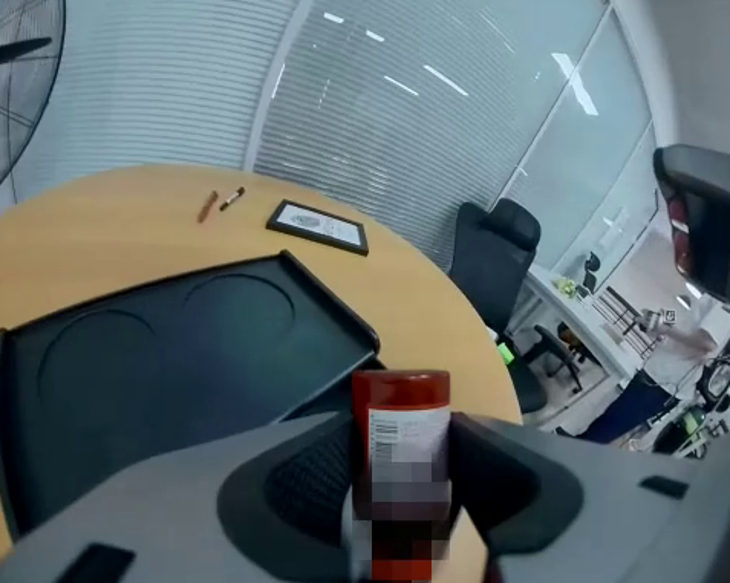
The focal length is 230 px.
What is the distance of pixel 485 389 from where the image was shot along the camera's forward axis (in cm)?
28.3

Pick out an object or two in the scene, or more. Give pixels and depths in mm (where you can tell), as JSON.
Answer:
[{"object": "bottle", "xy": [400, 433], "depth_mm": 80}, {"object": "lid", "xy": [404, 389]}]

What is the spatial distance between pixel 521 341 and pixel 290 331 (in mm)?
2458

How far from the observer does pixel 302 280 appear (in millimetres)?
213

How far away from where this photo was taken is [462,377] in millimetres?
289

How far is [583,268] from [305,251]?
2.655m

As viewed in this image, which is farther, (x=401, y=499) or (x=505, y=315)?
(x=505, y=315)

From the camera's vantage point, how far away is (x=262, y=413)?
117 mm

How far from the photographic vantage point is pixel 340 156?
30.41 inches

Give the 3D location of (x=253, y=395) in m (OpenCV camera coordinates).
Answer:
(-0.066, 0.060, 0.123)

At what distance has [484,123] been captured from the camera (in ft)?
2.511

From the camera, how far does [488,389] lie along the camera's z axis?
28.4 centimetres

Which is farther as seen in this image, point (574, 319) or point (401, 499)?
point (574, 319)

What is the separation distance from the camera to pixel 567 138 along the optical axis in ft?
2.730

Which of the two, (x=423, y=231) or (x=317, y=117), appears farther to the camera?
(x=423, y=231)

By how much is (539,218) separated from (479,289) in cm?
71.3

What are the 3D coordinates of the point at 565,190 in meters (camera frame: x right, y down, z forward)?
(1.219, -0.657, 1.060)

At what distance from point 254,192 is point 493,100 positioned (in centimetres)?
95.8
